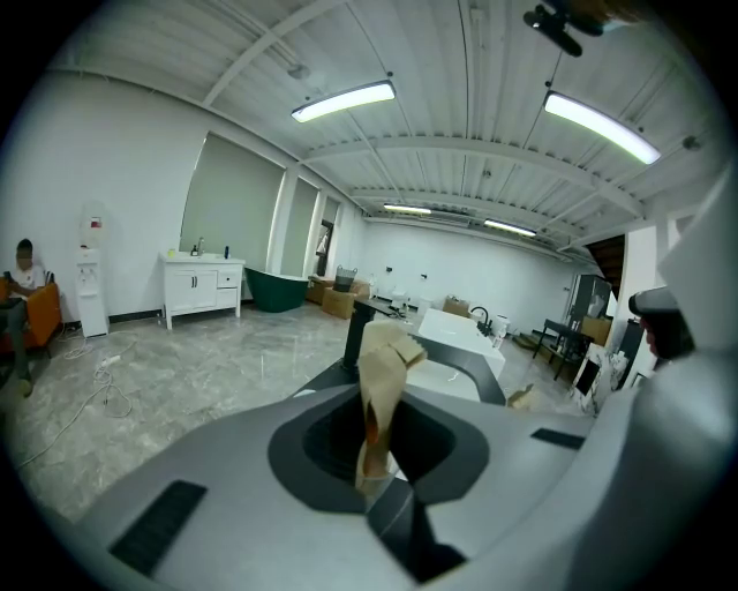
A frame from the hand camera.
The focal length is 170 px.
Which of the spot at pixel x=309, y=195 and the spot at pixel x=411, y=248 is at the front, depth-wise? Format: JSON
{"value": "spot at pixel x=309, y=195"}
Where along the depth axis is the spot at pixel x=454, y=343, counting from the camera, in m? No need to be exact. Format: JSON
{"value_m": 1.3}
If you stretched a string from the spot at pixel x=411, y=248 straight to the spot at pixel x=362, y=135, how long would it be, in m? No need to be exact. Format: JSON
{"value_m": 3.4}
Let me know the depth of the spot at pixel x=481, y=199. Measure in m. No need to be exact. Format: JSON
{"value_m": 2.9}
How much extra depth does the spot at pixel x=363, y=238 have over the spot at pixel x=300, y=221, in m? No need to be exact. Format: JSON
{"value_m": 2.0}
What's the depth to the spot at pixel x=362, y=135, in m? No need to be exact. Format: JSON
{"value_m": 1.8}
